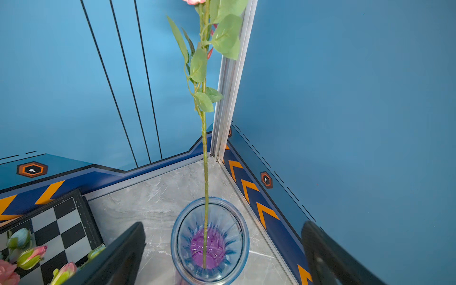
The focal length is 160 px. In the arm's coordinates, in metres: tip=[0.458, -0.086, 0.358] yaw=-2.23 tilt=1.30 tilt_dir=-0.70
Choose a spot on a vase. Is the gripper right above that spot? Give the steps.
Vase: pixel (228, 239)
Spot straight below the gripper: (208, 277)
Error right in the picture ≈ 0.027 m
Error up in the picture ≈ 0.041 m
Picture right, in the arm's axes = (cos(yaw), sin(yaw)) = (cos(-2.23), sin(-2.23)) = (-0.612, -0.790)
Picture up, in the arm's axes = (-sin(yaw), cos(yaw)) = (0.790, -0.612)
Move = error right × picture right + error up × picture up = 0.027 × (-0.612, -0.790) + 0.041 × (0.790, -0.612) = (0.016, -0.046) m
Target = tip + move = (0.458, -0.086) + (0.016, -0.046) = (0.474, -0.132) m
Distance to move = √(0.016² + (-0.046)²) = 0.049 m
Lined up (within 0.02 m)? 0.049 ≥ 0.02, so no
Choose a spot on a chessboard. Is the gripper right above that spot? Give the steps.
Chessboard: pixel (60, 224)
Spot straight below the gripper: (208, 277)
Error right in the picture ≈ -0.314 m
Error up in the picture ≈ 0.100 m
Picture right, in the arm's axes = (cos(yaw), sin(yaw)) = (cos(-2.23), sin(-2.23)) = (-0.612, -0.790)
Picture up, in the arm's axes = (-sin(yaw), cos(yaw)) = (0.790, -0.612)
Move = error right × picture right + error up × picture up = -0.314 × (-0.612, -0.790) + 0.100 × (0.790, -0.612) = (0.271, 0.187) m
Target = tip + move = (0.458, -0.086) + (0.271, 0.187) = (0.729, 0.101) m
Distance to move = √(0.271² + 0.187²) = 0.329 m
Lined up (within 0.02 m)? 0.329 ≥ 0.02, so no
